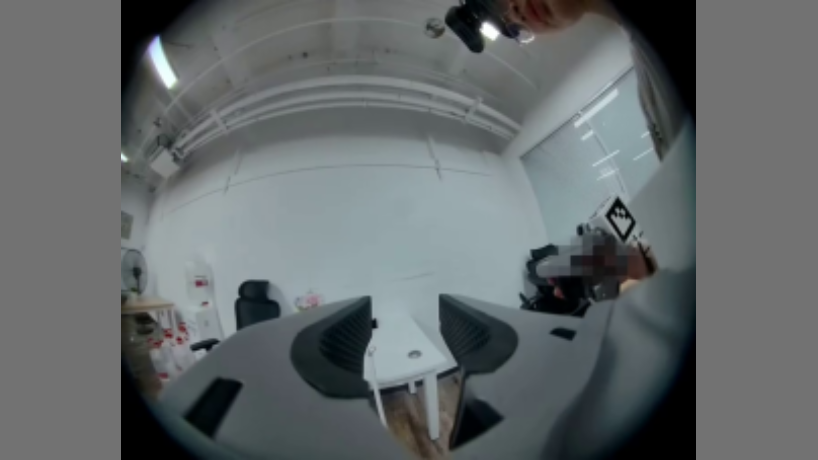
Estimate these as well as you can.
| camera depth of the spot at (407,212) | 46.4 in. |
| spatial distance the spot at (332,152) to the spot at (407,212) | 38.7 in. |
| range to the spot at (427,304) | 40.5 in. |
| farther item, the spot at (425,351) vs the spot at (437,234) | The spot at (437,234). |
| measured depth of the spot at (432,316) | 39.7 in. |
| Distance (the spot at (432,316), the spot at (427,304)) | 4.8 in. |
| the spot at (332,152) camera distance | 45.5 in. |
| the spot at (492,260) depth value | 50.4 in. |
